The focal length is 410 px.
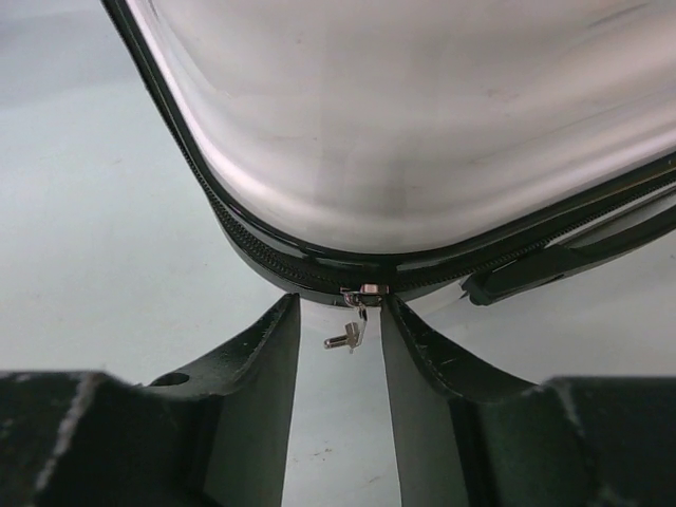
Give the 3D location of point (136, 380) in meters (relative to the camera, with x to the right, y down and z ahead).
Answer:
(-0.121, 0.076, 0.238)

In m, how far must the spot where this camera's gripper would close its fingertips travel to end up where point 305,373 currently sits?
0.110

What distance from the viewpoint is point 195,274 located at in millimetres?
268

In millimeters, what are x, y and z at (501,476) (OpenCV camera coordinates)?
(18, 26, 47)

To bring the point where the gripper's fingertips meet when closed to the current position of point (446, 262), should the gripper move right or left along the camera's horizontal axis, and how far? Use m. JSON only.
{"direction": "right", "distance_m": 0.039}

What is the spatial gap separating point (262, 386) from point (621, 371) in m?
0.250

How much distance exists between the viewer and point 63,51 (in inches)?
13.79

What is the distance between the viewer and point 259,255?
15.3 cm

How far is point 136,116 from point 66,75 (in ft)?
0.263

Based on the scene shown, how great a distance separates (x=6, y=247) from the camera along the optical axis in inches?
10.79

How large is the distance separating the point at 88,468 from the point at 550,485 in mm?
40

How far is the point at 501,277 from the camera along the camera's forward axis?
0.188m

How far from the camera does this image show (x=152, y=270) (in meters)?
0.269

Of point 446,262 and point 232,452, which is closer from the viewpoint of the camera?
point 232,452

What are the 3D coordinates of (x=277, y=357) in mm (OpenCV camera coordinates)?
(-16, 26, 102)

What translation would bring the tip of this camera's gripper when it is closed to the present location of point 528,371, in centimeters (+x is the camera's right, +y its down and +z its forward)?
(11.2, 5.6, 9.6)

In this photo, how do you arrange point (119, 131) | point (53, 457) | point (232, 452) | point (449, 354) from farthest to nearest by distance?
point (119, 131), point (449, 354), point (232, 452), point (53, 457)

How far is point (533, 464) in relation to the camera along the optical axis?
4.0 centimetres

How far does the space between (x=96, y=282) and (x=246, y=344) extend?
21.7 cm

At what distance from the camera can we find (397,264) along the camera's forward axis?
149 mm

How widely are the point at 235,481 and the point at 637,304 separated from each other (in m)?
0.286

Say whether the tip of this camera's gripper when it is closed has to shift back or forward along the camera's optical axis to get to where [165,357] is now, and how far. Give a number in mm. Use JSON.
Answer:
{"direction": "forward", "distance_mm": 95}

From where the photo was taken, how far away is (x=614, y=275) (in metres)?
0.275

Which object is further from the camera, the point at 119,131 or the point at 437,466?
the point at 119,131

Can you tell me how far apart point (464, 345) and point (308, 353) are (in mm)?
94

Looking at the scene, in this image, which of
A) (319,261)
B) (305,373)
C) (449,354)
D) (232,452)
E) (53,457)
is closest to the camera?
(53,457)
